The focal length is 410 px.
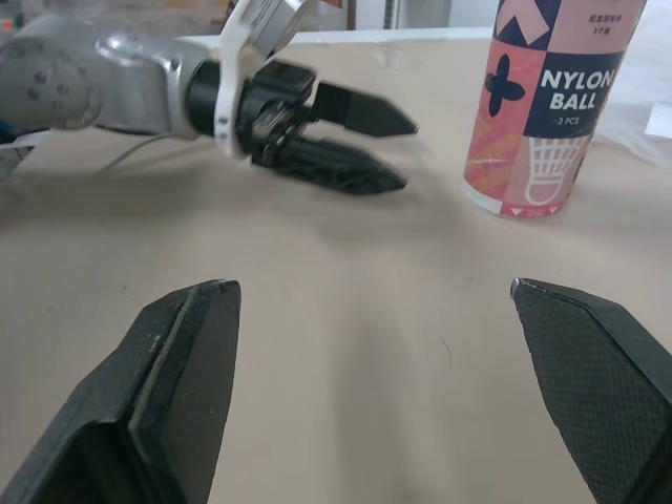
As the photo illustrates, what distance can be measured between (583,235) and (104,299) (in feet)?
0.804

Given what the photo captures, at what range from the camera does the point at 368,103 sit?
0.279 meters

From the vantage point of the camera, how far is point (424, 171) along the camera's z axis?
0.920 feet

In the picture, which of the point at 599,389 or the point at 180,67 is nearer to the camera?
the point at 599,389

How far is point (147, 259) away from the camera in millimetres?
211

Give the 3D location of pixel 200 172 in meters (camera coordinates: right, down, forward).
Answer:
(-0.095, -0.056, 0.285)

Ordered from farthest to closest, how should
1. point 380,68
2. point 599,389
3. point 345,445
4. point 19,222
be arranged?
1. point 380,68
2. point 19,222
3. point 345,445
4. point 599,389

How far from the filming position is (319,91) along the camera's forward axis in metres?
0.281

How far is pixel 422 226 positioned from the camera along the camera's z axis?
0.233 m

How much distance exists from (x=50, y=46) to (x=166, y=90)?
0.198ft

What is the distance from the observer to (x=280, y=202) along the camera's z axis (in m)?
0.254

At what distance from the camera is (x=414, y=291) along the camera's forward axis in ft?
0.629

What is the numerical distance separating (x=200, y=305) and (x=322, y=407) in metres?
0.086

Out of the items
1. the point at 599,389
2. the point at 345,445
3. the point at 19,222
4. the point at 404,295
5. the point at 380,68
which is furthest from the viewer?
the point at 380,68

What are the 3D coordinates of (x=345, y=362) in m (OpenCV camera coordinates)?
(0.003, 0.043, 0.161)

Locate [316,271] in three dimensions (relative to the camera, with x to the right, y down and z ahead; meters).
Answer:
(-0.010, 0.009, 0.204)

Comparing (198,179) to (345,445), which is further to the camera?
(198,179)

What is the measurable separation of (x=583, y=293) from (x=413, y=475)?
79 mm

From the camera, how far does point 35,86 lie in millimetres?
226

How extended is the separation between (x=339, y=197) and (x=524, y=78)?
0.120 m

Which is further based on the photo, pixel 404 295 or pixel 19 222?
pixel 19 222

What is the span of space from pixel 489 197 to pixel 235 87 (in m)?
0.158

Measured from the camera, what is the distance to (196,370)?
0.067m
